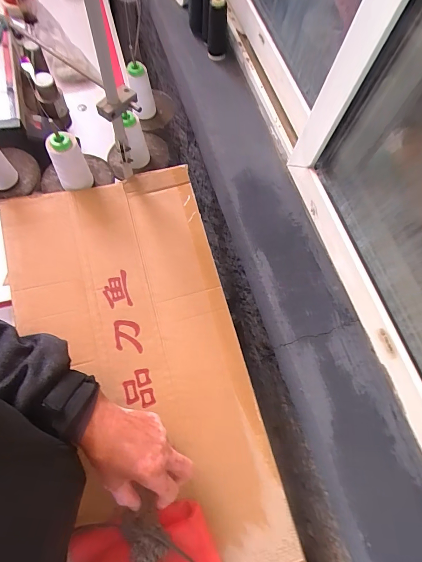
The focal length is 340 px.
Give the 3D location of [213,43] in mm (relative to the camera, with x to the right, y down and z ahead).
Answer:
(5, -536, 762)

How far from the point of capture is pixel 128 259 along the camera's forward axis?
57.0 centimetres

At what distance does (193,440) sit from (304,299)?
28.6cm

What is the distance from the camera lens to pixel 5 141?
2.063 ft

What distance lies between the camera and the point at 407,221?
44.0 centimetres

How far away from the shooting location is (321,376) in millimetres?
534

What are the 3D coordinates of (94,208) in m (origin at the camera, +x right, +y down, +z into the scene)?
(-0.202, -0.125, 0.584)

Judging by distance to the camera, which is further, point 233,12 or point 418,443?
point 233,12

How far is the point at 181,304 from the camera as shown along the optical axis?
55.0 centimetres

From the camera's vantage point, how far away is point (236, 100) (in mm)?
750

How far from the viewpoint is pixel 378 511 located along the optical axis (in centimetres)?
47.0

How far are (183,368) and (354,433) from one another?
27.5cm

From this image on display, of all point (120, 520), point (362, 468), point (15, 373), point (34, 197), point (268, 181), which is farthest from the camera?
point (268, 181)

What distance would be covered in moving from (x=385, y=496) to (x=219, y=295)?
37.3 centimetres

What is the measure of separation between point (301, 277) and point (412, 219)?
0.20 m

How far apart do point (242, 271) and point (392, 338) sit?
0.35 m

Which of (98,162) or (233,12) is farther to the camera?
(233,12)

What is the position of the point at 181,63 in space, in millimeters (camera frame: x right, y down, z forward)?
(-65, -486, 753)

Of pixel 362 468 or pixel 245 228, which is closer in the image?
pixel 362 468

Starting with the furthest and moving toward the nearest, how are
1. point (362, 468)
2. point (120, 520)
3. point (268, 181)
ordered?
1. point (268, 181)
2. point (362, 468)
3. point (120, 520)

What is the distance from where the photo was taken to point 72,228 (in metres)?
0.57

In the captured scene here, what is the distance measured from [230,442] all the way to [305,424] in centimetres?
12.4

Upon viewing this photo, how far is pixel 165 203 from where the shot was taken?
59.4cm
